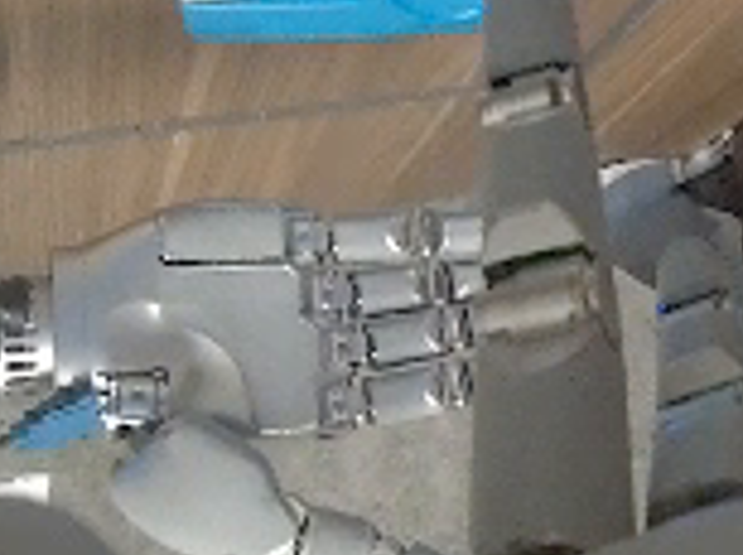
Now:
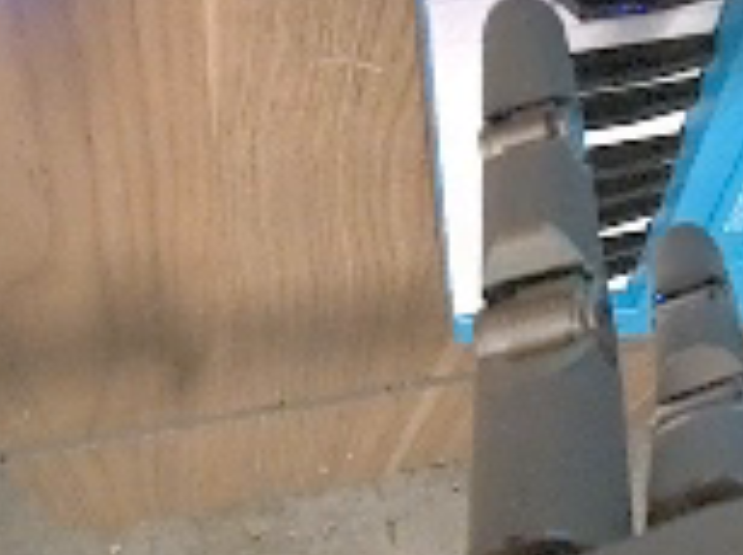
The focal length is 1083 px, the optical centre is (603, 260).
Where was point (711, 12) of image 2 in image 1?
out of view
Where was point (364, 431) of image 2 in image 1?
[119, 185]
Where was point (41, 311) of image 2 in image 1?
out of view
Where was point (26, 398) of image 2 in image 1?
out of view
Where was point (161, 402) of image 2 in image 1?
out of view
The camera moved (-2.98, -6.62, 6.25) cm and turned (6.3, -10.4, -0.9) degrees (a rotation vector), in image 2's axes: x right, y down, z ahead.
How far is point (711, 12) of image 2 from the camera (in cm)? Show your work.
Match in image 1: out of view, so can't triangulate
Estimated depth: about 24.1 cm
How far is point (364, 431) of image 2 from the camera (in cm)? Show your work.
Match in image 1: (119, 185)
Lens distortion: small, but non-square pixels can throw off triangulation
Estimated depth: about 66.2 cm
